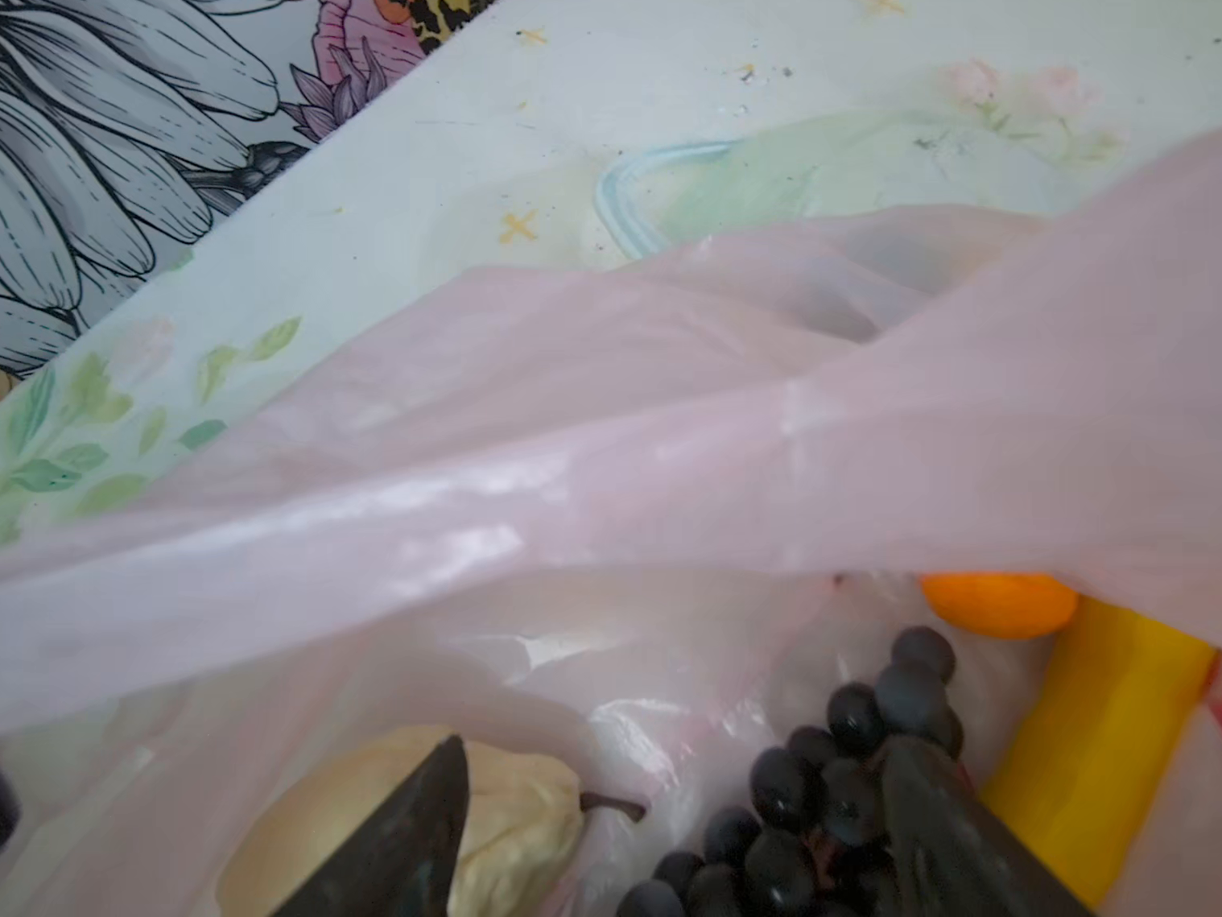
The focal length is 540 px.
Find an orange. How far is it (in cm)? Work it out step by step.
Location: (1007, 606)
Edges: (998, 637), (1000, 574)
Span in pixels = √((1000 − 998)² + (637 − 574)²) = 63 px
True span ≈ 1.8 cm
Distance from the camera = focal length × true span ÷ span in pixels = 540 × 1.8 ÷ 63 = 15.4 cm
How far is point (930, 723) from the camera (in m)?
0.146
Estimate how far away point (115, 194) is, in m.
0.326
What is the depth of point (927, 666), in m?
0.156
